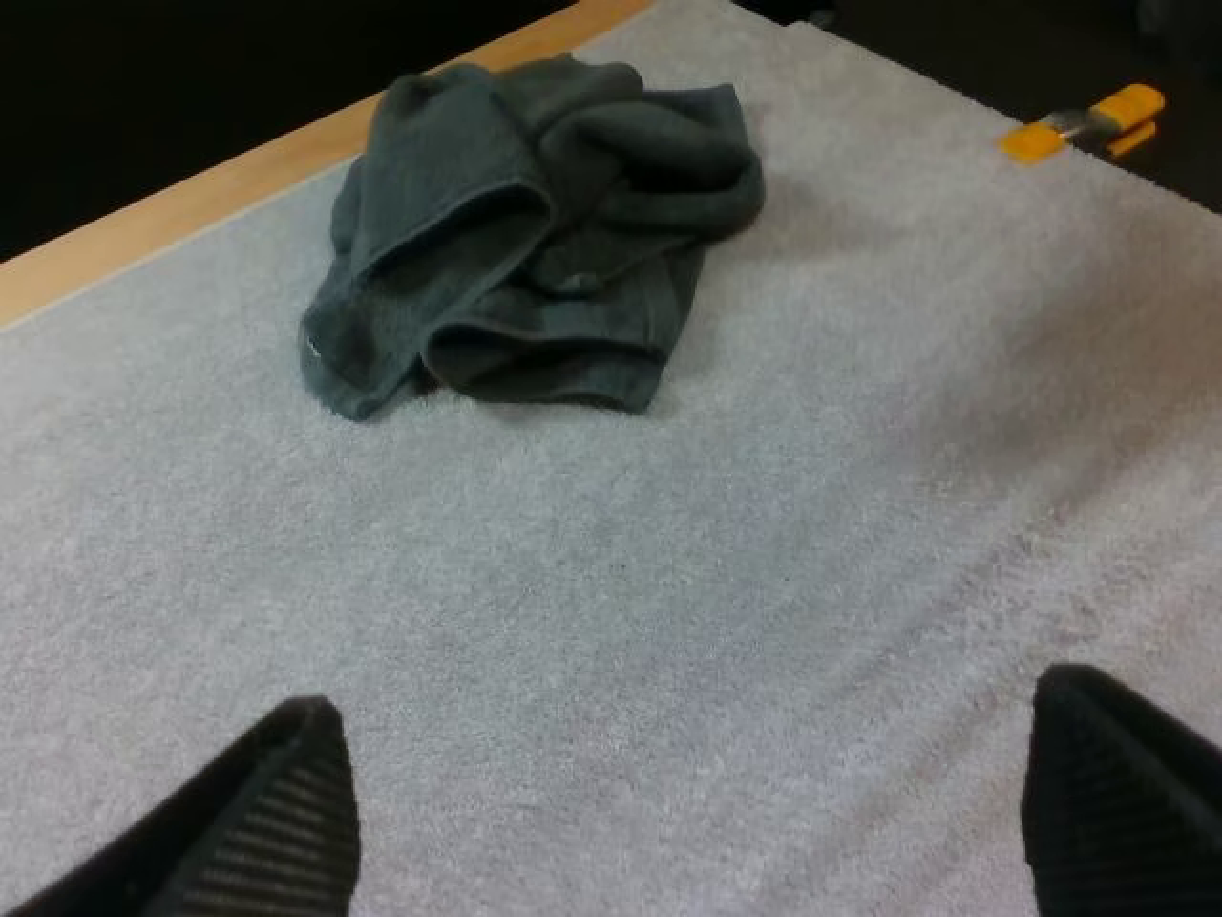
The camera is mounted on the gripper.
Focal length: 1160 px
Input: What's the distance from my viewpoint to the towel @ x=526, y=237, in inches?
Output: 21.9 inches
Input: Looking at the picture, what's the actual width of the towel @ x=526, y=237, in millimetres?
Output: 216 millimetres
